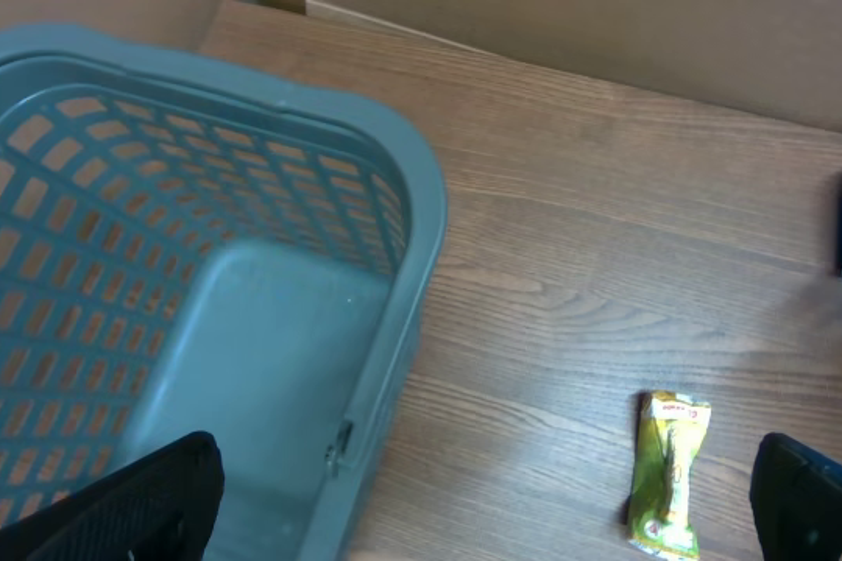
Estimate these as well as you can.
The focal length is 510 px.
Need the left-right offset of the grey basket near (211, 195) wrt the fingertips.
[A] right by 224 millimeters
[B] left by 224 millimeters
-> B
Guess how far the grey basket is from the lens.
[A] 215 millimeters
[B] 423 millimeters
[C] 831 millimeters
-> B
